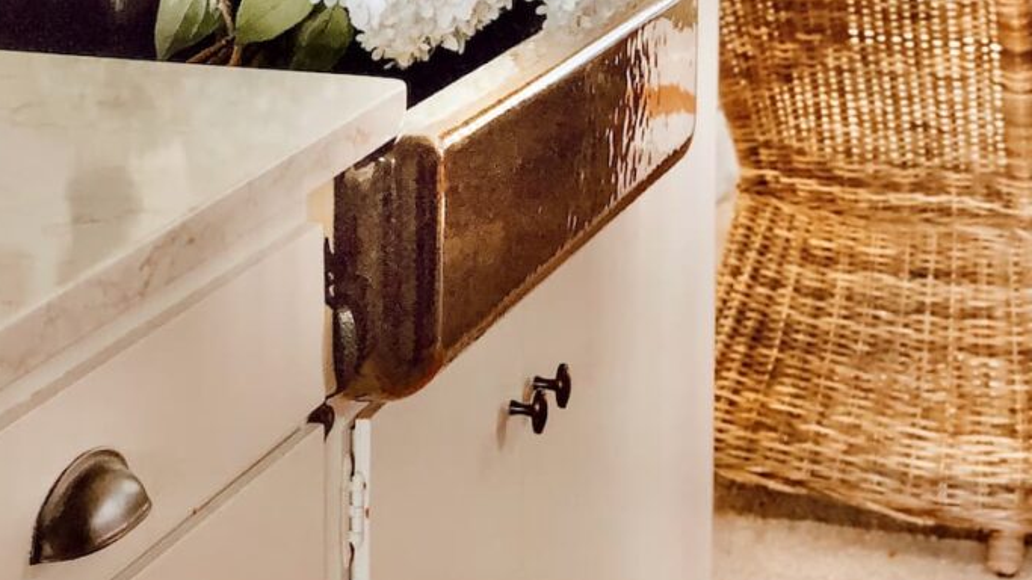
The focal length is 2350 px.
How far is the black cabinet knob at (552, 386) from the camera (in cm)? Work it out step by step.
Opposite edges: (563, 362), (563, 409)
Physical size ≈ 3.3 cm
Size in the image = 409 - 362 = 47 px
Depth = focal length * physical size / size in the image = 2350 * 3.3 / 47 = 165.0 cm
